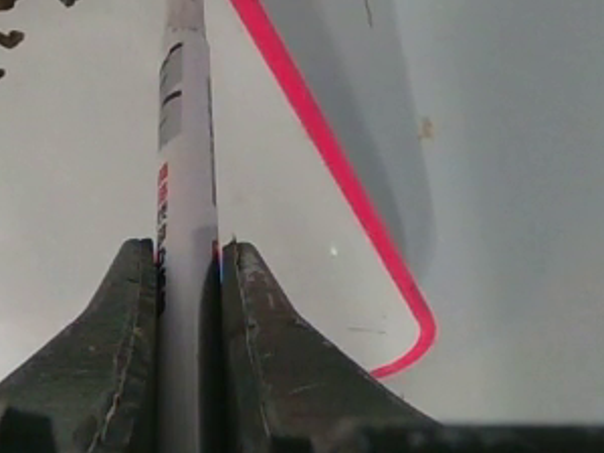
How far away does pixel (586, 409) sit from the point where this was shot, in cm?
Estimated at 34.9 centimeters.

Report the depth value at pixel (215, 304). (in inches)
Maybe 5.0 inches.

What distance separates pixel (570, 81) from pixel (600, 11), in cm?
Looks like 2.8 centimeters.

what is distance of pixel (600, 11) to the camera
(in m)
About 0.332 meters from the camera.

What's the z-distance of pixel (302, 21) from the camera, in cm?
The camera is 34.9 centimeters from pixel (302, 21).

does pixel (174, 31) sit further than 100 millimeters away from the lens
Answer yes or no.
Yes.

